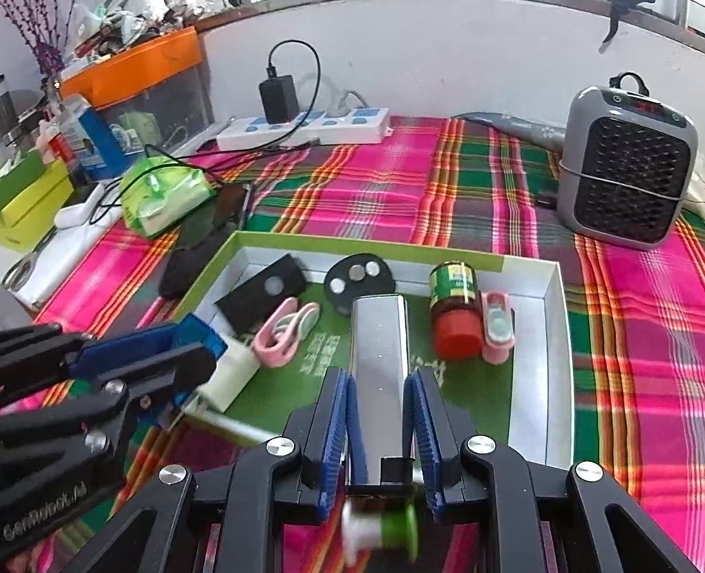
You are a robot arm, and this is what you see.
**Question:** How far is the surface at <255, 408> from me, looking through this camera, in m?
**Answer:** roughly 0.198 m

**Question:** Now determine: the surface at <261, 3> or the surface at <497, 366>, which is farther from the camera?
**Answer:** the surface at <261, 3>

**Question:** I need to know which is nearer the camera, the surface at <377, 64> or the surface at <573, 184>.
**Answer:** the surface at <573, 184>

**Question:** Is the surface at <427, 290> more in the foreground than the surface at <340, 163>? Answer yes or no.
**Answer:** yes

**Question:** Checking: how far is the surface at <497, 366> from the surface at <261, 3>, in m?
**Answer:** roughly 0.617 m

